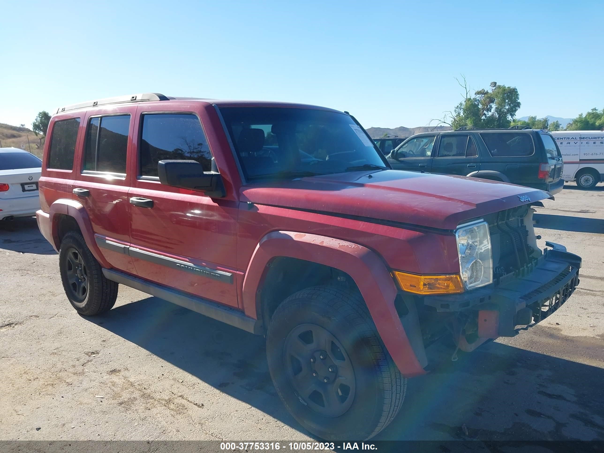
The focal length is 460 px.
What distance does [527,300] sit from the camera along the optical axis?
2.54 metres

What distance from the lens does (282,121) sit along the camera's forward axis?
3.61 meters

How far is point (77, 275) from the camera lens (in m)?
4.85

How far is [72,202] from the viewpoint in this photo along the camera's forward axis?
452cm

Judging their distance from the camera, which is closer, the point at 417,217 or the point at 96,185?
the point at 417,217

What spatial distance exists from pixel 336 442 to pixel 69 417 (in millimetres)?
1778

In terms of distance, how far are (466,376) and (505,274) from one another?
1139 millimetres

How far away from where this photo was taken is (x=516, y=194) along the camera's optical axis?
2924 millimetres

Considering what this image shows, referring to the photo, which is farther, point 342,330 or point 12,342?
point 12,342

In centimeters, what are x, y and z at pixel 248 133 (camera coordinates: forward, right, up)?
(336, -39, 68)

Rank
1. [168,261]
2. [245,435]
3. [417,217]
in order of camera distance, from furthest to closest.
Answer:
[168,261]
[245,435]
[417,217]

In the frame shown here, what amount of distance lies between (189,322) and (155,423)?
1.69 m

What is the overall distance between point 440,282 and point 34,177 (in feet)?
30.2

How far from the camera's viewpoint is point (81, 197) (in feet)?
14.5

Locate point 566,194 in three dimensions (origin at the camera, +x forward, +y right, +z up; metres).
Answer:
(15.41, 8.79, 1.06)

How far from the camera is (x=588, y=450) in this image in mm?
2646

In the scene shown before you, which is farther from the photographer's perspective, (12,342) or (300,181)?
(12,342)

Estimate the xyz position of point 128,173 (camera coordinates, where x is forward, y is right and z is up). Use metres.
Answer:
(3.89, -1.46, 0.44)

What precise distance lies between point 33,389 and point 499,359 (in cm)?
363

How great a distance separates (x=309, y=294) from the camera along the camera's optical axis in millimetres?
2693

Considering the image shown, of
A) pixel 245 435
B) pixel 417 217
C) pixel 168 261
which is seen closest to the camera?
pixel 417 217

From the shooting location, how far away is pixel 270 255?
2814 mm

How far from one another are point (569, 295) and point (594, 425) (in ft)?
2.69
